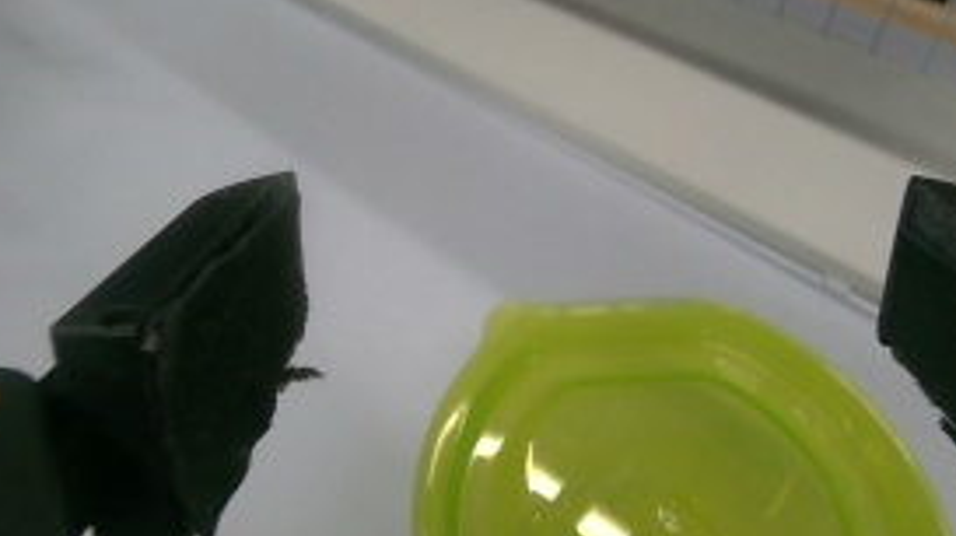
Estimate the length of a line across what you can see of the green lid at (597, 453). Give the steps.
Physical size ~ 10.1 cm
Endpoints: (425, 453), (905, 453)
Apparent size = 905 - 425 = 480 px
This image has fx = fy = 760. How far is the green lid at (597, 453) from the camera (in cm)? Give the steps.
Depth = focal length * physical size / apparent size = 760 * 10.1 / 480 = 16.0 cm
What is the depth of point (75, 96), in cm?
34.3
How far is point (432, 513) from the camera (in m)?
0.145
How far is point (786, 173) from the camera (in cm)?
30.9
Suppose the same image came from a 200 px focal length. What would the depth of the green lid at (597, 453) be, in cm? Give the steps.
Depth = focal length * physical size / apparent size = 200 * 10.1 / 480 = 4.2 cm
